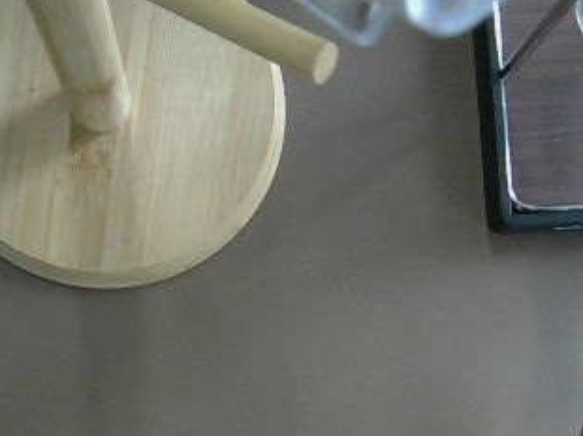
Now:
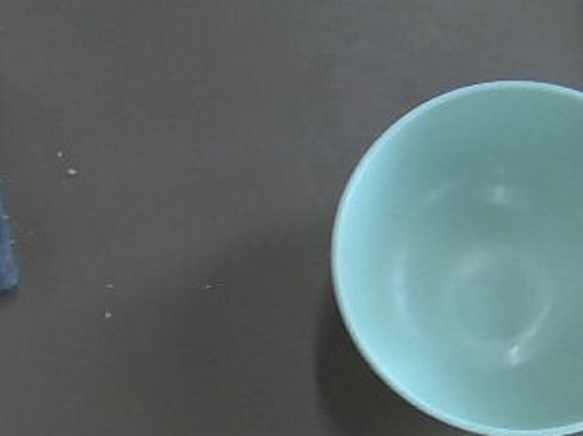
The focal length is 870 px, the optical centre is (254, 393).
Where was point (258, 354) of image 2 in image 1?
out of view
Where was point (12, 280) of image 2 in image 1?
out of view
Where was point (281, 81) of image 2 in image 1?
out of view
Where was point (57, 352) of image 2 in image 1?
out of view
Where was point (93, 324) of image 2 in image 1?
out of view
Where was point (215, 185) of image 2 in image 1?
out of view
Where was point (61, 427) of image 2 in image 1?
out of view
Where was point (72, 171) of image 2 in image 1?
out of view
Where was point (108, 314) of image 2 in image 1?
out of view
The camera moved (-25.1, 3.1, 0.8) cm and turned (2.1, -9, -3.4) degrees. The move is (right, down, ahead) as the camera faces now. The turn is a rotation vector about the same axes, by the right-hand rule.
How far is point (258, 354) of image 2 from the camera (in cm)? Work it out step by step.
In image 1: out of view, so can't triangulate
Estimated depth ~ 37.7 cm
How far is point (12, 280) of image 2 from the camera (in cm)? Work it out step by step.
In image 1: out of view, so can't triangulate
Estimated depth ~ 38.8 cm
